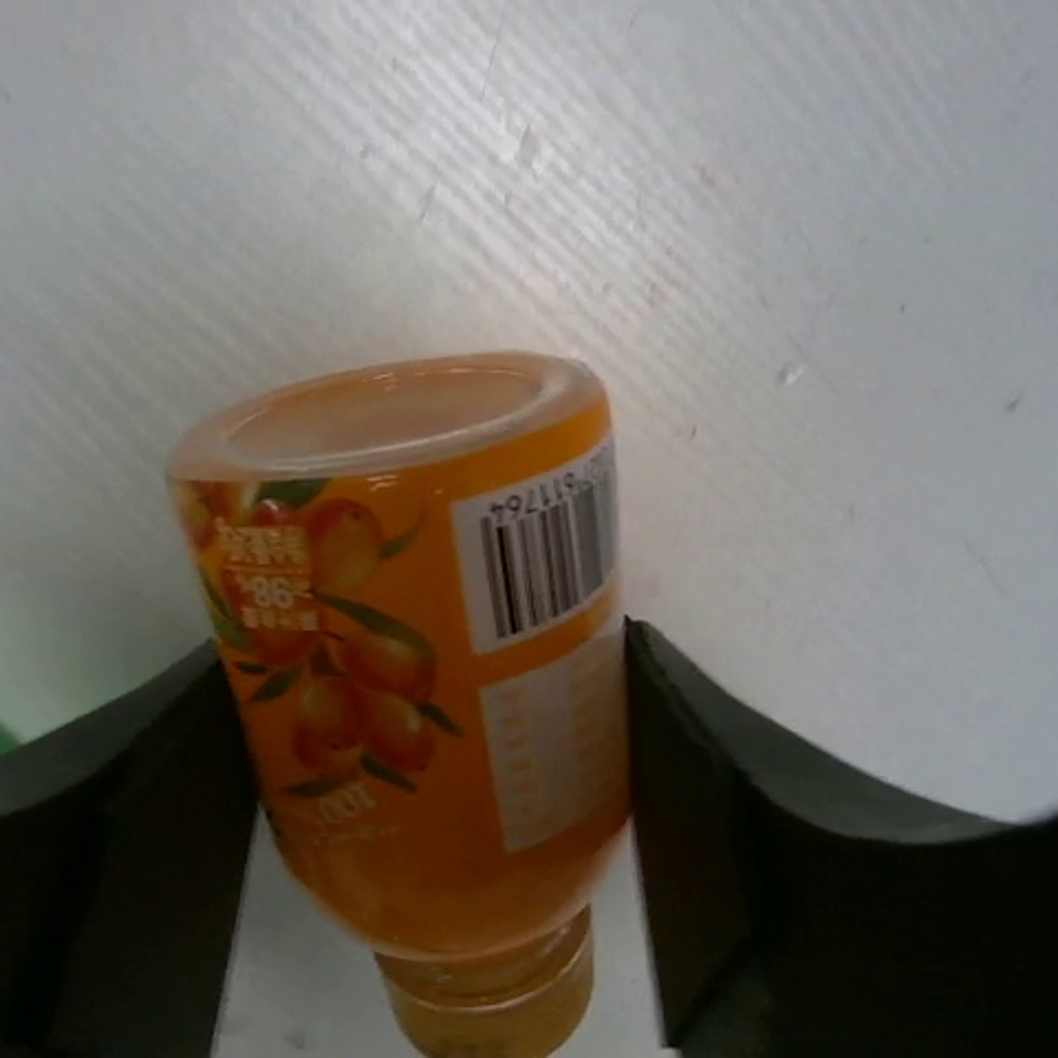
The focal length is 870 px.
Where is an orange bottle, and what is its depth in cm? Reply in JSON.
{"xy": [402, 554], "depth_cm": 9.7}
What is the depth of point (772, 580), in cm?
17.7
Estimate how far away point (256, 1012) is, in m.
0.192
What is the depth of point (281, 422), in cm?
14.4
